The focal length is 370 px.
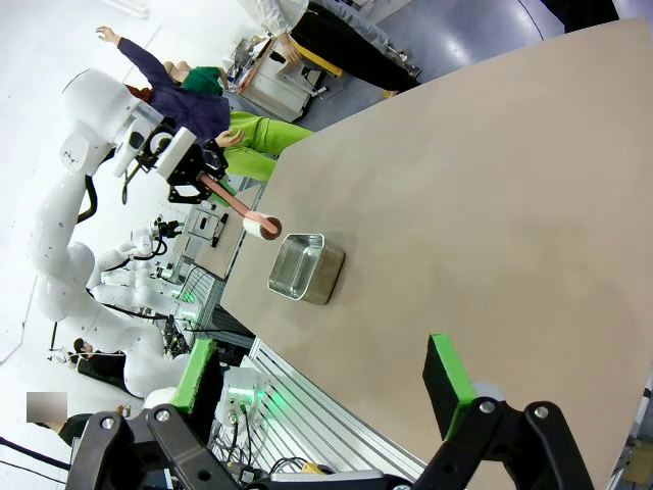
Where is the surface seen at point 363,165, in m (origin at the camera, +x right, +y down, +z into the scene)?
(0.075, -0.176, 0.753)

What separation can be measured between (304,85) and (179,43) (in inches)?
77.90

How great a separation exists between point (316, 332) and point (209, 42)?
497.3 cm

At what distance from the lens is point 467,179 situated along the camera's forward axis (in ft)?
1.603

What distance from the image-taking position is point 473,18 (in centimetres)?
223.3

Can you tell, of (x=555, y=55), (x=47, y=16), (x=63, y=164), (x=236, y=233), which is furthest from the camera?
(x=47, y=16)

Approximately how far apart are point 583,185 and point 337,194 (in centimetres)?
53.7

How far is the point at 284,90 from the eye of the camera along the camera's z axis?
3.986m

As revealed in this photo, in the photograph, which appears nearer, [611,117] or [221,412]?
[611,117]

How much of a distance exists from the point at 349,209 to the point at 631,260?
53.7cm

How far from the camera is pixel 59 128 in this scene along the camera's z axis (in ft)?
11.456

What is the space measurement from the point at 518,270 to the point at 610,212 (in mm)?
121

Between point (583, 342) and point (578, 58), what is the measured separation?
374mm

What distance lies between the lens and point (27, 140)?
327.0 centimetres

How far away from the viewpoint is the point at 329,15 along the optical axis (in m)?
1.882

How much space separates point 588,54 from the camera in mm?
359

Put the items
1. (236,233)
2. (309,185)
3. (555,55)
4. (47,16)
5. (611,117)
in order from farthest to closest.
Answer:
(47,16) > (236,233) > (309,185) > (555,55) > (611,117)

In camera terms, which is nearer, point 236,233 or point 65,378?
point 236,233

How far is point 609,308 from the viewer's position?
0.872 ft

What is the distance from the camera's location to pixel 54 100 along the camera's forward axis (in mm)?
3426

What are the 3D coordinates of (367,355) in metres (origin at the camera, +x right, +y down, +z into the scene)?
(0.058, 0.150, 0.519)

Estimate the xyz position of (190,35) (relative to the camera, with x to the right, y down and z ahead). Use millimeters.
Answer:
(-1861, -2927, 4205)

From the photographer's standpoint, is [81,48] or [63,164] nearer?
[63,164]
